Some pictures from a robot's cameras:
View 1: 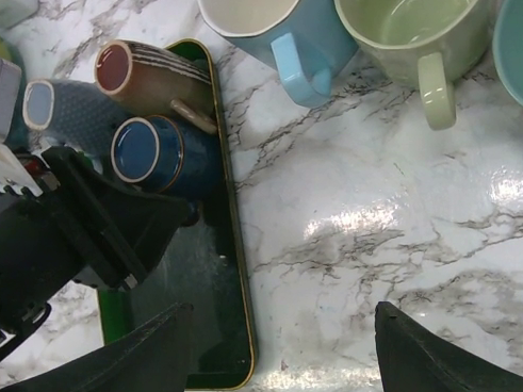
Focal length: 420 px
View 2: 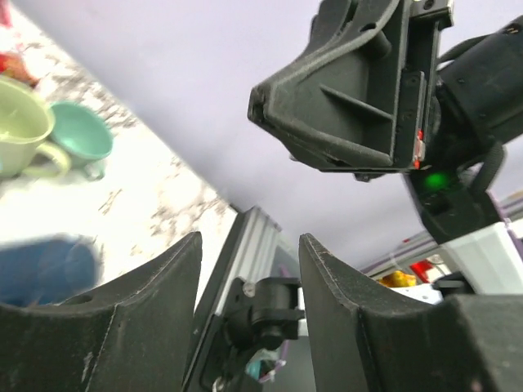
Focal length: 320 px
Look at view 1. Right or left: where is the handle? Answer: Right.
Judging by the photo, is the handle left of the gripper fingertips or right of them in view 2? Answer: Left.
